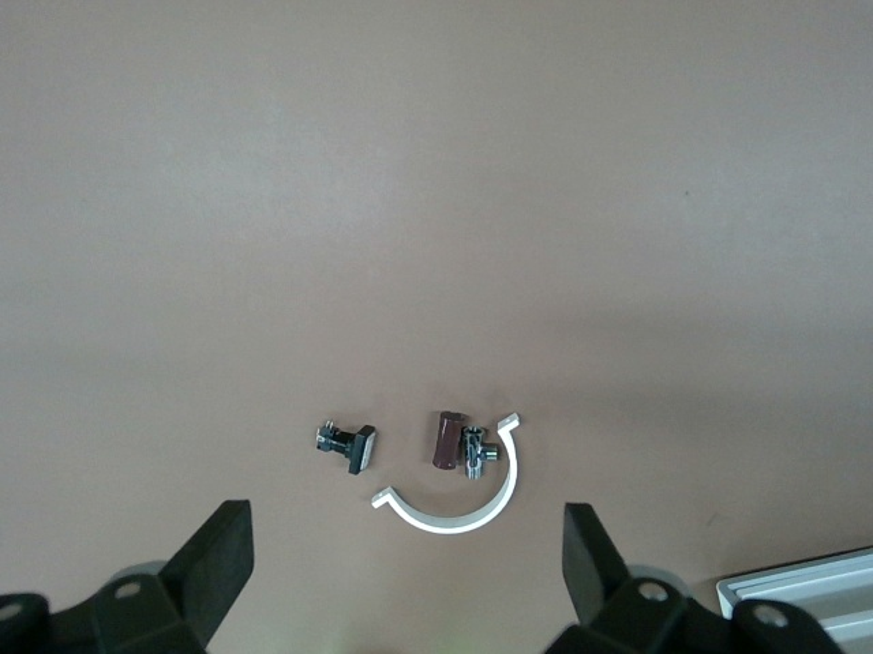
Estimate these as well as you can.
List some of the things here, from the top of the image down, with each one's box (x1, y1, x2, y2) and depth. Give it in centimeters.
1. brown cylinder: [432, 411, 467, 470]; 59.4 cm
2. white curved plastic part: [371, 414, 520, 534]; 62.5 cm
3. black metal connector: [462, 426, 499, 480]; 60.7 cm

